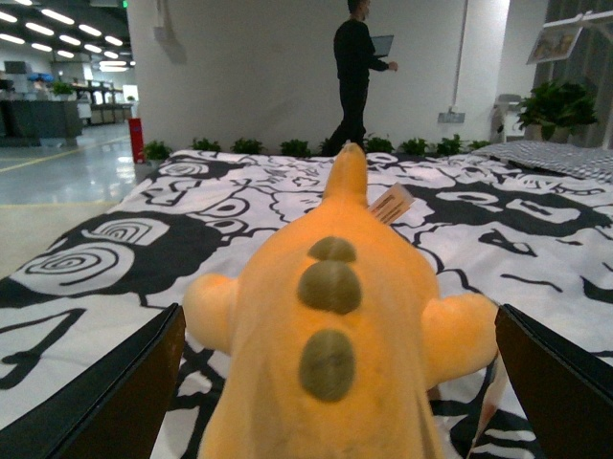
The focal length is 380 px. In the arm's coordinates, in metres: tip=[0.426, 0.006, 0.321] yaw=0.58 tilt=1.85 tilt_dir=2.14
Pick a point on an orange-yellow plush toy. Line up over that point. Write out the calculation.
Orange-yellow plush toy: at (337, 330)
Going straight down, the gripper lands at: (337, 397)
Offset right in the picture: about 0.001 m
Offset up in the picture: about 0.015 m
Picture right, in the arm's axes = (cos(yaw), sin(yaw)) = (cos(0.58), sin(0.58)) = (0.836, 0.548)
Picture up, in the arm's axes = (-sin(yaw), cos(yaw)) = (-0.548, 0.836)
Move = offset right * picture right + offset up * picture up = 0.001 * (0.836, 0.548) + 0.015 * (-0.548, 0.836) = (-0.007, 0.013) m
Goal = tip + move = (0.426, 0.006) + (-0.007, 0.013) = (0.419, 0.019) m
Distance to move = sqrt((-0.007)^2 + 0.013^2) = 0.015 m
Lined up to begin with (within 0.02 m)? 0.015 < 0.02, so yes
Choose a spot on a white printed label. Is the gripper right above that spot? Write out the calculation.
White printed label: at (397, 200)
Going straight down, the gripper lands at: (337, 397)
Offset right in the picture: about 0.061 m
Offset up in the picture: about 0.195 m
Picture right, in the arm's axes = (cos(yaw), sin(yaw)) = (cos(0.58), sin(0.58)) = (0.836, 0.548)
Picture up, in the arm's axes = (-sin(yaw), cos(yaw)) = (-0.548, 0.836)
Move = offset right * picture right + offset up * picture up = 0.061 * (0.836, 0.548) + 0.195 * (-0.548, 0.836) = (-0.056, 0.196) m
Goal = tip + move = (0.426, 0.006) + (-0.056, 0.196) = (0.370, 0.202) m
Distance to move = sqrt((-0.056)^2 + 0.196^2) = 0.204 m
Lined up (within 0.02 m)? 0.204 >= 0.02, so no
